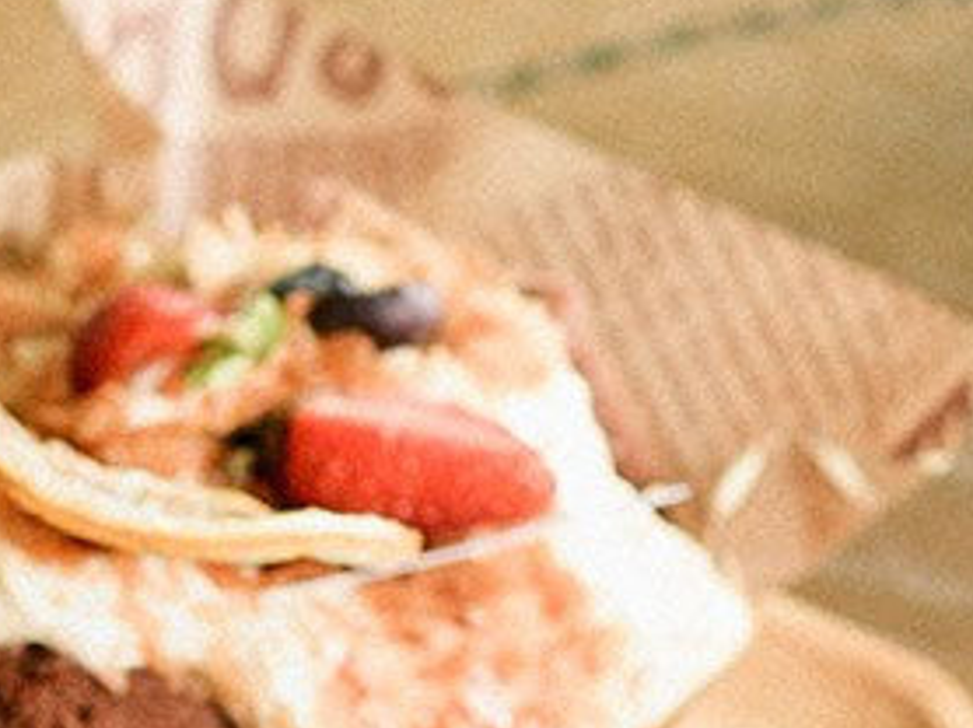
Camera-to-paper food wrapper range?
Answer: approximately 0.864 meters
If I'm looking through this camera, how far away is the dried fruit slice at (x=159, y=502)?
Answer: approximately 0.749 meters
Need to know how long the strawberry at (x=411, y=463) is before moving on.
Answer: approximately 0.036 meters
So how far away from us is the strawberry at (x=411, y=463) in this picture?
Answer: approximately 0.759 meters
